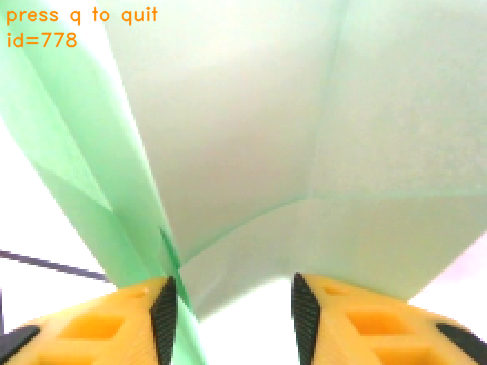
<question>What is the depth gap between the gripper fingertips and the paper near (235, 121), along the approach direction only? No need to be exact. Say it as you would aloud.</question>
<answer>three centimetres</answer>
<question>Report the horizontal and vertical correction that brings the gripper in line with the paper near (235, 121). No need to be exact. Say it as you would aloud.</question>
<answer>zero centimetres right, then four centimetres up</answer>
